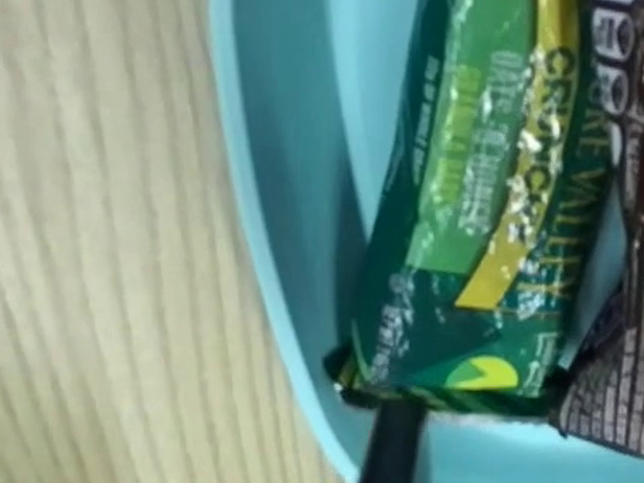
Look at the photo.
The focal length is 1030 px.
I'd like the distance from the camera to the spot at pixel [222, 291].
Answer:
0.231 m, roughly.
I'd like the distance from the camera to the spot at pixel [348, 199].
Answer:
0.214 m, roughly.
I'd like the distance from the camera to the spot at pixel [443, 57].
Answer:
0.176 m, roughly.
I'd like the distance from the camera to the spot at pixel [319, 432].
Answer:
0.208 m, roughly.
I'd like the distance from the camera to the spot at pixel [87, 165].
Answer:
0.221 m, roughly.
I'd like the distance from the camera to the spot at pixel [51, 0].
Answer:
0.208 m, roughly.
